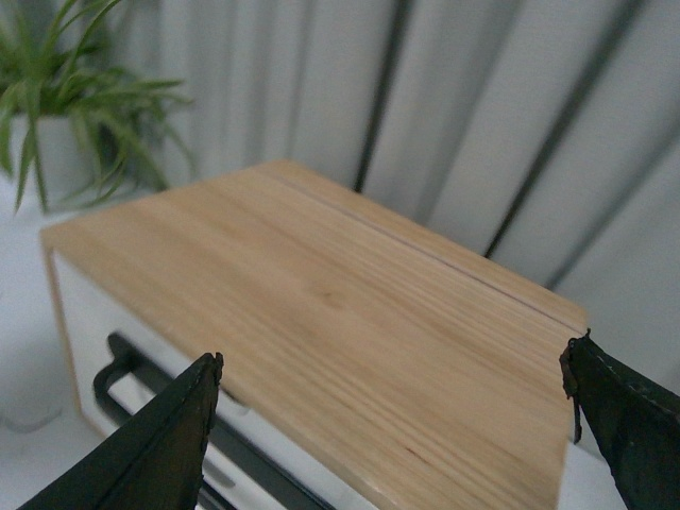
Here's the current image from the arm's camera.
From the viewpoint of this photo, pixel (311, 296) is 0.29 metres away.
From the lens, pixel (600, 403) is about 0.09 metres away.
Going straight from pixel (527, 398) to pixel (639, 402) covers 0.20 metres.
